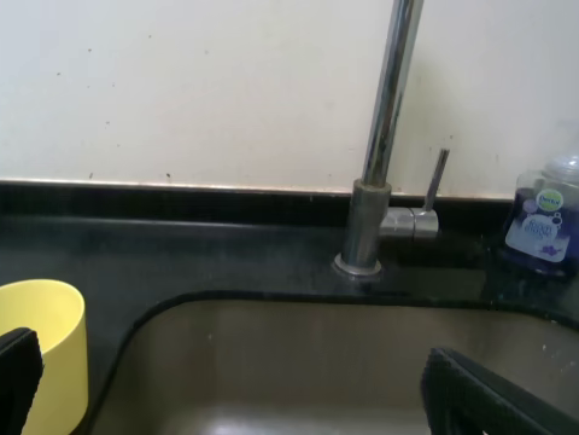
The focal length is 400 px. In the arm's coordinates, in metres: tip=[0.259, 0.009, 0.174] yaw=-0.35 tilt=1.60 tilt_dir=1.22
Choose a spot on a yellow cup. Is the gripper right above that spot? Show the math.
Yellow cup: pixel (37, 303)
Spot straight below the gripper: below the image
Gap right in the image ≈ -0.137 m
Gap up in the image ≈ 0.139 m
Image right, in the arm's axes = (cos(yaw), sin(yaw)) = (cos(-0.35), sin(-0.35)) = (0.939, -0.343)
Image up, in the arm's axes = (-sin(yaw), cos(yaw)) = (0.343, 0.939)
Move = gap right · image right + gap up · image up = -0.137 · (0.939, -0.343) + 0.139 · (0.343, 0.939) = (-0.081, 0.178) m
Target = tip + move = (0.259, 0.009) + (-0.081, 0.178) = (0.178, 0.187) m
Length of the move = √((-0.081)² + 0.178²) = 0.196 m
Lined up (within 0.02 m)? 0.196 ≥ 0.02, so no
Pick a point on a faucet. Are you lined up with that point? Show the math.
Faucet: pixel (375, 221)
Spot straight below the gripper: below the image
Gap right in the image ≈ 0.136 m
Gap up in the image ≈ 0.284 m
Image right, in the arm's axes = (cos(yaw), sin(yaw)) = (cos(-0.35), sin(-0.35)) = (0.939, -0.343)
Image up, in the arm's axes = (-sin(yaw), cos(yaw)) = (0.343, 0.939)
Move = gap right · image right + gap up · image up = 0.136 · (0.939, -0.343) + 0.284 · (0.343, 0.939) = (0.225, 0.220) m
Target = tip + move = (0.259, 0.009) + (0.225, 0.220) = (0.484, 0.229) m
Length of the move = √(0.225² + 0.220²) = 0.315 m
Lined up (within 0.02 m)? 0.315 ≥ 0.02, so no
